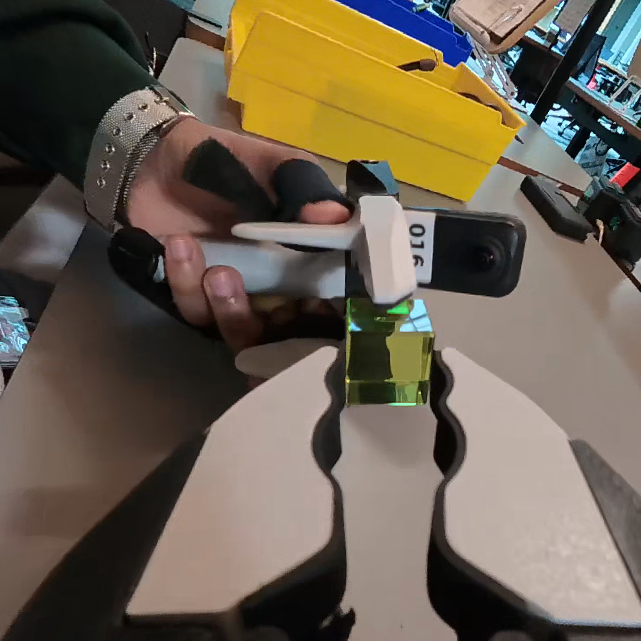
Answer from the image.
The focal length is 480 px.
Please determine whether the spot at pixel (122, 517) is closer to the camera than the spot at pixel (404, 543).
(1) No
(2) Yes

(2) Yes

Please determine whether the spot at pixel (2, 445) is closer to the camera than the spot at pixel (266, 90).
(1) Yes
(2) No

(1) Yes

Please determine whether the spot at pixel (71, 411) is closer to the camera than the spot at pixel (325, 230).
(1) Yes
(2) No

(2) No

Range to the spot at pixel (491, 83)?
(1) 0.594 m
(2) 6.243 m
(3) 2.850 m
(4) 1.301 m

(4) 1.301 m

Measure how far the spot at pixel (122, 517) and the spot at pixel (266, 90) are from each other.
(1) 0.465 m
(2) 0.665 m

(1) 0.465 m

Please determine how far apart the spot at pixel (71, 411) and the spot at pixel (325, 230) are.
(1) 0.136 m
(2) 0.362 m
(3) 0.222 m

(1) 0.136 m

